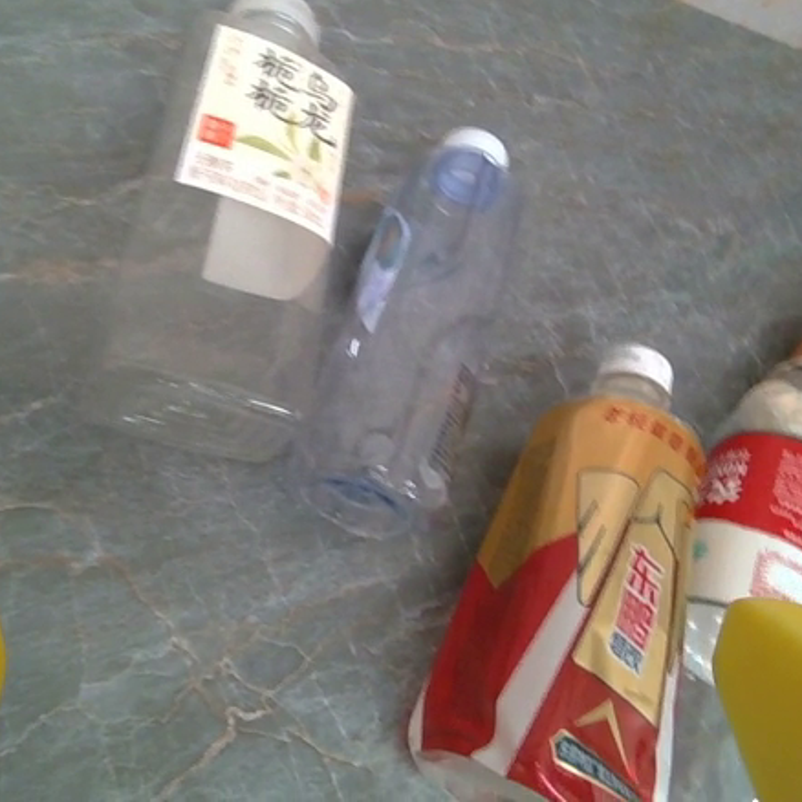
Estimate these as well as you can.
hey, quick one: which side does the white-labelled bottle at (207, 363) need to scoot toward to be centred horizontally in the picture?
Right.
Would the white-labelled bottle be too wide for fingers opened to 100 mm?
No.
